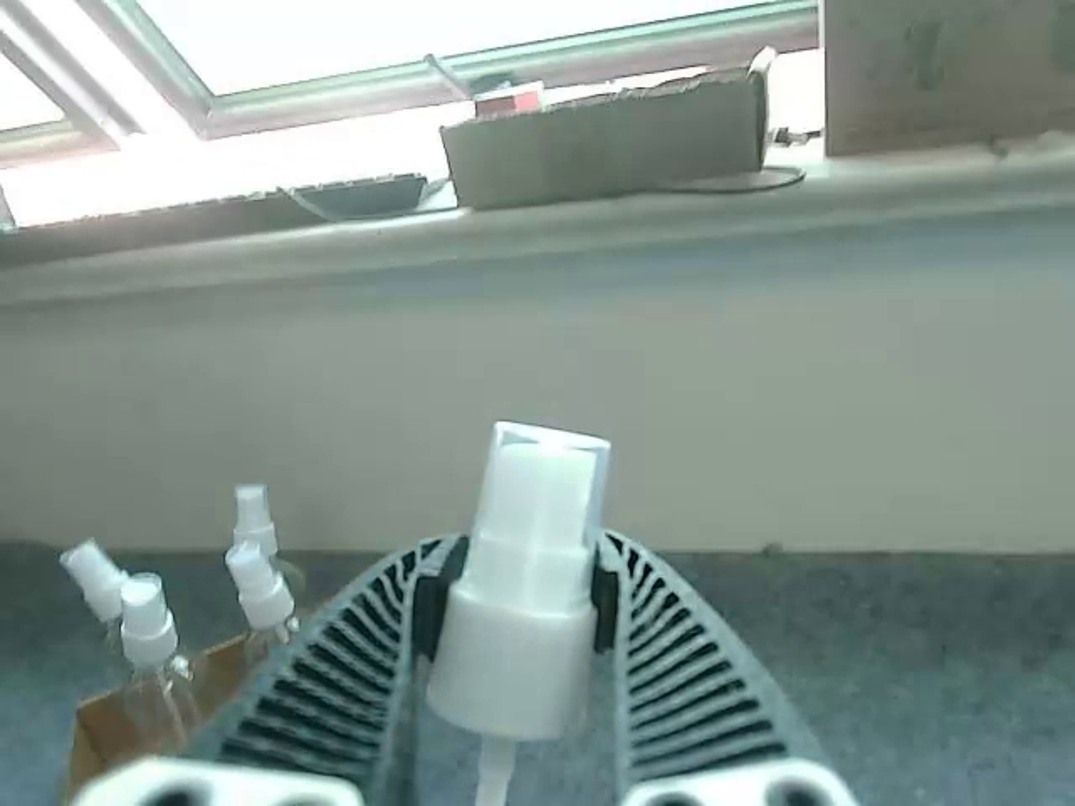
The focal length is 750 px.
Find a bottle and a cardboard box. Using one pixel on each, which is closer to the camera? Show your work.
Bottle: at (266, 600), depth ≈ 37.0 cm
Cardboard box: at (632, 141), depth ≈ 41.8 cm
Comparison: 37.0 < 41.8
Closer to the camera: bottle
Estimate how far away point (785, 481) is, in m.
0.507
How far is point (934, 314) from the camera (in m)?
0.446
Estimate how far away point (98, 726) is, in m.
0.432
